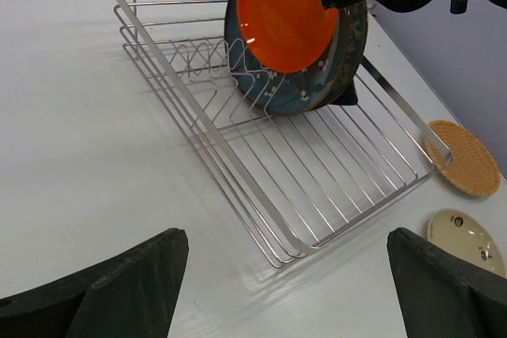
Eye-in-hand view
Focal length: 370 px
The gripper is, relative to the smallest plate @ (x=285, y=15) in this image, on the right.
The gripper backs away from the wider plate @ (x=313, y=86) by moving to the left.
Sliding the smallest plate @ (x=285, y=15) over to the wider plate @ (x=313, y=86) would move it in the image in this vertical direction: down.
